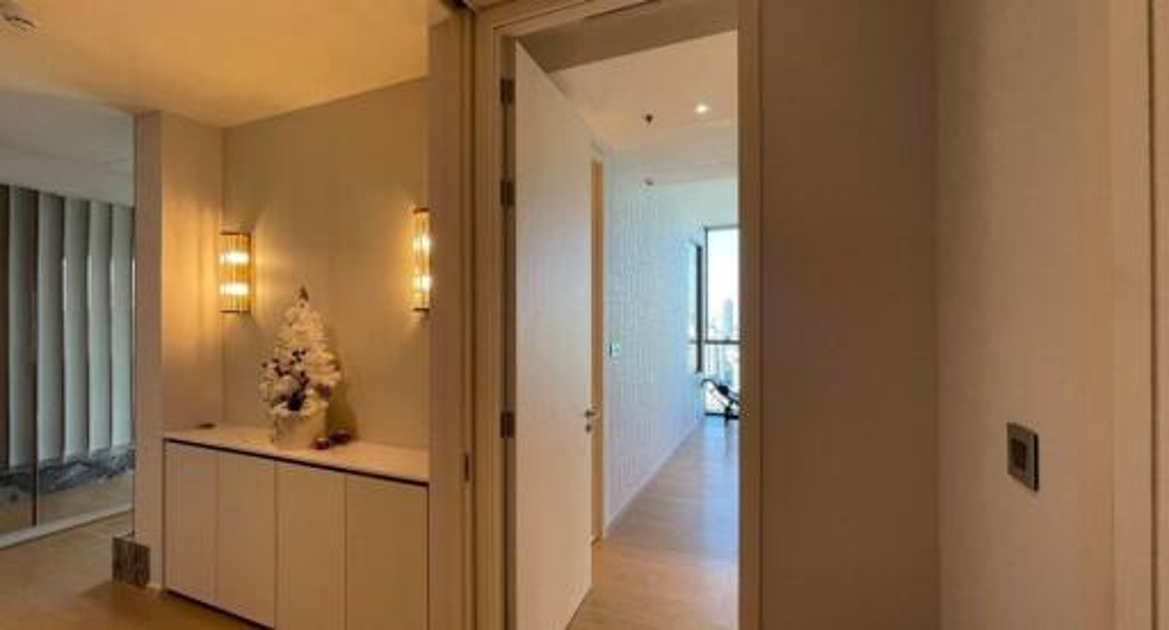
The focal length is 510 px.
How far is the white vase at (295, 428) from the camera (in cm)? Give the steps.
Edge pixels: (271, 437), (326, 428)
Actual size ≈ 25.5 cm
Apparent size = √((326 − 271)² + (437 − 428)²) = 56 px
Depth = focal length × actual size ÷ apparent size = 510 × 25.5 ÷ 56 = 232.2 cm
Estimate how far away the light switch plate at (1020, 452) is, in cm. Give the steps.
Edge pixels: (1022, 425), (1023, 486)
Actual size ≈ 10.4 cm
Apparent size = √((1023 − 1022)² + (486 − 425)²) = 61 px
Depth = focal length × actual size ÷ apparent size = 510 × 10.4 ÷ 61 = 87.0 cm
